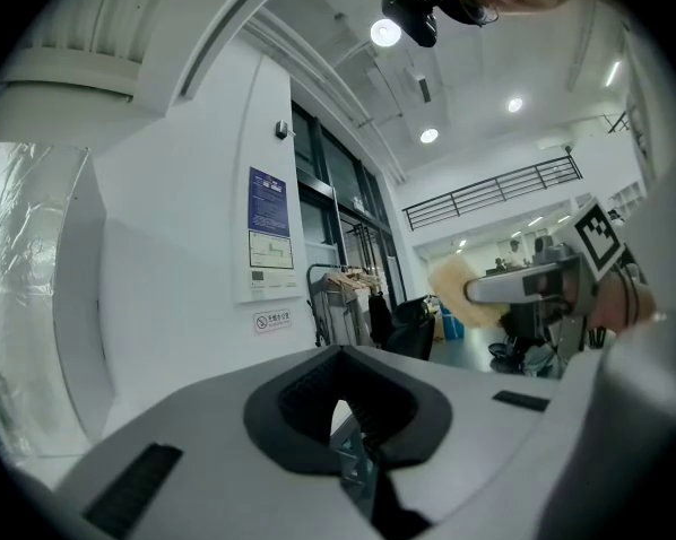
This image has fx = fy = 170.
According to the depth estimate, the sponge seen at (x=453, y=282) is 0.18 m from the camera.
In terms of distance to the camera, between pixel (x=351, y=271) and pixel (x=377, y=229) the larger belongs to pixel (x=377, y=229).
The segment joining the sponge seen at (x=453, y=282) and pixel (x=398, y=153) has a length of 5.38 m.
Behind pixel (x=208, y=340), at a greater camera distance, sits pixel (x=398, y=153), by 3.48 m.
